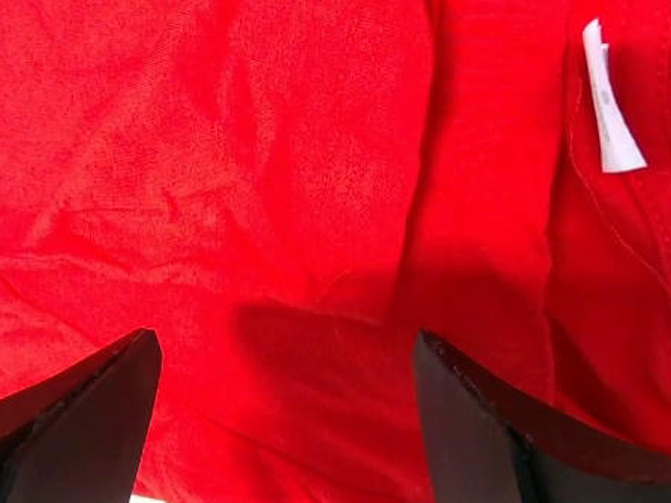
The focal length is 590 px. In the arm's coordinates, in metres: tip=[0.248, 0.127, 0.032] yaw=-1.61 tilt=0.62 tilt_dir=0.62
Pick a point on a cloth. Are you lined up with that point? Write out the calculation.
Cloth: pixel (288, 142)
Where the gripper would land if lowered straight down: (316, 312)
Gap right in the image ≈ -0.008 m
Gap up in the image ≈ 0.047 m
Image right, in the arm's axes = (cos(yaw), sin(yaw)) = (cos(-1.61), sin(-1.61)) = (-0.039, -0.999)
Image up, in the arm's axes = (-sin(yaw), cos(yaw)) = (0.999, -0.039)
Move = gap right * image right + gap up * image up = -0.008 * (-0.039, -0.999) + 0.047 * (0.999, -0.039) = (0.047, 0.006) m
New position = tip + move = (0.248, 0.127) + (0.047, 0.006) = (0.295, 0.133) m
Length of the move = sqrt(0.047^2 + 0.006^2) = 0.047 m
Lined up (within 0.02 m)? 0.047 >= 0.02, so no
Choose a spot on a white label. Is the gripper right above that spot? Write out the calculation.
White label: pixel (620, 151)
Where the gripper would land if lowered straight down: (316, 312)
Gap right in the image ≈ 0.067 m
Gap up in the image ≈ 0.054 m
Image right, in the arm's axes = (cos(yaw), sin(yaw)) = (cos(-1.61), sin(-1.61)) = (-0.039, -0.999)
Image up, in the arm's axes = (-sin(yaw), cos(yaw)) = (0.999, -0.039)
Move = gap right * image right + gap up * image up = 0.067 * (-0.039, -0.999) + 0.054 * (0.999, -0.039) = (0.051, -0.069) m
New position = tip + move = (0.248, 0.127) + (0.051, -0.069) = (0.299, 0.058) m
Length of the move = sqrt(0.051^2 + (-0.069)^2) = 0.086 m
Lined up (within 0.02 m)? 0.086 >= 0.02, so no
